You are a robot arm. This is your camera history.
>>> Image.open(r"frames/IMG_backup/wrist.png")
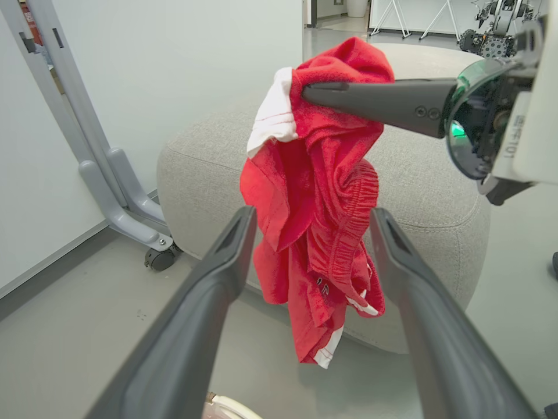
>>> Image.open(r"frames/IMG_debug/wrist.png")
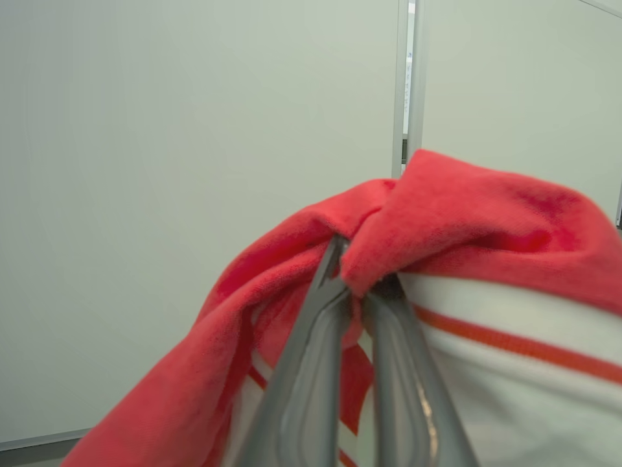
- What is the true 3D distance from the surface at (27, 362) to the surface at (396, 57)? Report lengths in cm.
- 106.4 centimetres
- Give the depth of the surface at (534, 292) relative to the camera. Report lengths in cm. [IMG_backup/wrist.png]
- 59.3 centimetres
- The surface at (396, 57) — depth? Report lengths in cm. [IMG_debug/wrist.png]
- 76.3 centimetres
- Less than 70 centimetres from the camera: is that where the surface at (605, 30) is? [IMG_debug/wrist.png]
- No
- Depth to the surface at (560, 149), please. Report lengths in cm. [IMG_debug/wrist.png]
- 97.7 centimetres
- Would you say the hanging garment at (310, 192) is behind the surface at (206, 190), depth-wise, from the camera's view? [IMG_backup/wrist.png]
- No
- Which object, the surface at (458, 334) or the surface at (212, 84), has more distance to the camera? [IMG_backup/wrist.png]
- The surface at (212, 84)
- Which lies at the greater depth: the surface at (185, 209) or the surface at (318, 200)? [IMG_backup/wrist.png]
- The surface at (185, 209)
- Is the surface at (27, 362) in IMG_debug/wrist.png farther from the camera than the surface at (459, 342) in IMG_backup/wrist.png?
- Yes
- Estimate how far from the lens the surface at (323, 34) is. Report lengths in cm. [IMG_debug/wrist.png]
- 70.3 centimetres
